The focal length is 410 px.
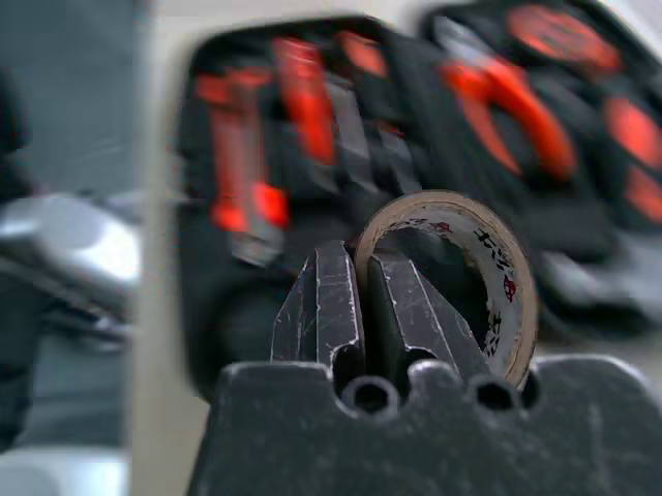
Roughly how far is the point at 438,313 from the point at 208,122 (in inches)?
8.34

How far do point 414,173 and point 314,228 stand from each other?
0.06 meters

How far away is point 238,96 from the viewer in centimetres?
24.5

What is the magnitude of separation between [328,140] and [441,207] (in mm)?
125

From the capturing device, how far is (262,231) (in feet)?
0.64

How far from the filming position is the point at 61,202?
421 mm

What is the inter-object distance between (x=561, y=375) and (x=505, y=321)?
0.182 feet

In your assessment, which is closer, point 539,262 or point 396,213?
point 396,213

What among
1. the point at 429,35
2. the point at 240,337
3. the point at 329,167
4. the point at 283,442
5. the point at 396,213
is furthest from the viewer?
the point at 429,35

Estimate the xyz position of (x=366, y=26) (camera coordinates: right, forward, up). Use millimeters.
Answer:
(25, 266, 142)

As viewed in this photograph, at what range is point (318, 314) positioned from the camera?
0.07 meters

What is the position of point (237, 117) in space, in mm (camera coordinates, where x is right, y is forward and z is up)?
(-52, 237, 74)

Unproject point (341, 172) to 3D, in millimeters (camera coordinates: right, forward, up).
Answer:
(7, 213, 38)

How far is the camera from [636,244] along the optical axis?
7.23 inches

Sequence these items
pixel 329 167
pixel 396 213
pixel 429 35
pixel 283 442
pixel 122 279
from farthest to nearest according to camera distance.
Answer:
pixel 122 279
pixel 429 35
pixel 329 167
pixel 396 213
pixel 283 442

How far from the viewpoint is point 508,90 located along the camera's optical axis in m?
0.23

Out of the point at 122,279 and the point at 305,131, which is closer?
the point at 305,131

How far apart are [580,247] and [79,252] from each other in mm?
427

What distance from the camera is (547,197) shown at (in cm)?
19.9

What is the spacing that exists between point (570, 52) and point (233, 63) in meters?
0.21

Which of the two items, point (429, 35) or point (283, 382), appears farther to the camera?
point (429, 35)

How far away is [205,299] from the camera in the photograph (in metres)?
0.18

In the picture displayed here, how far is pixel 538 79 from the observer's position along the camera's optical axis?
239 millimetres
